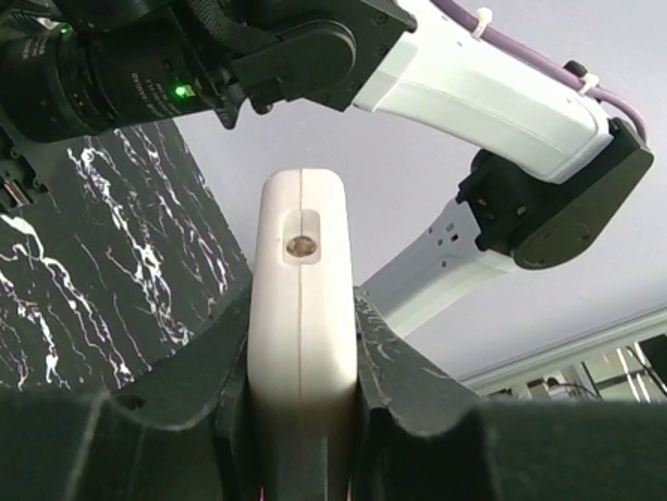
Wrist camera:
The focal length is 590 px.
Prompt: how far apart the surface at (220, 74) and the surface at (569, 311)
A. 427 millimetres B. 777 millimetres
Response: B

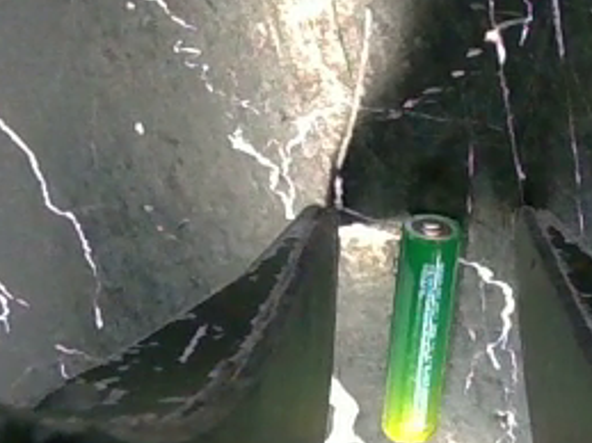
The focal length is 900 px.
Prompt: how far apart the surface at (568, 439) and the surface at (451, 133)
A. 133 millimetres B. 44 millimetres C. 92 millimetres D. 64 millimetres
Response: D

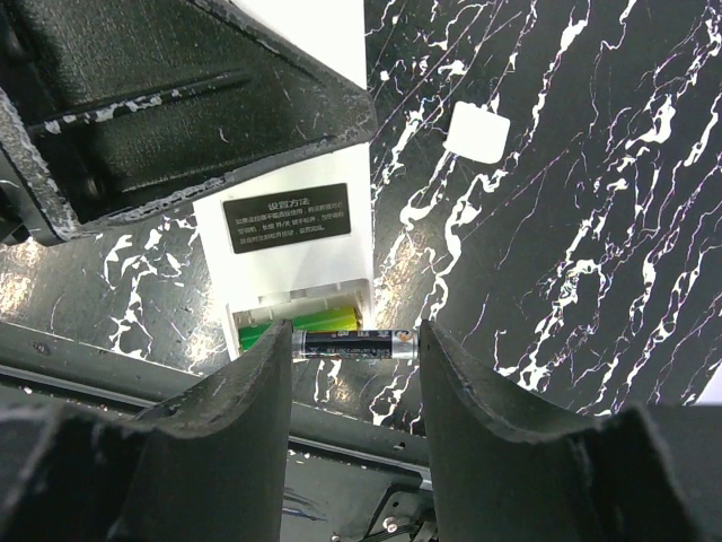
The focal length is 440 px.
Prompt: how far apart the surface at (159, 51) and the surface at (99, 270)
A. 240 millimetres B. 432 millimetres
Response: A

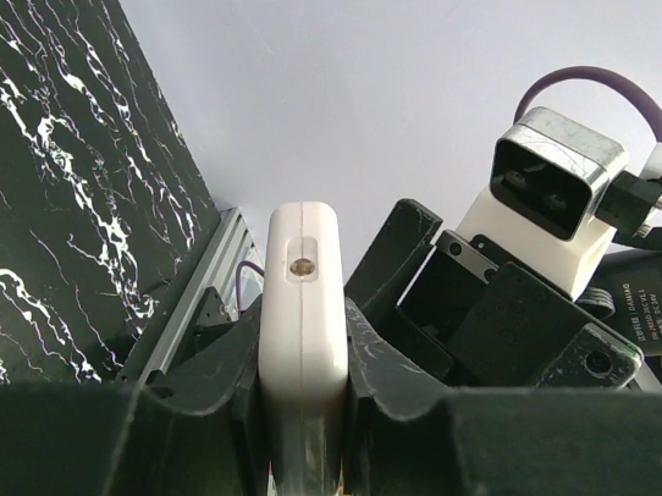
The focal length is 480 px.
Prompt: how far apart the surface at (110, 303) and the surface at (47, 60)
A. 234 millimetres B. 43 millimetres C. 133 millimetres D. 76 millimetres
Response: A

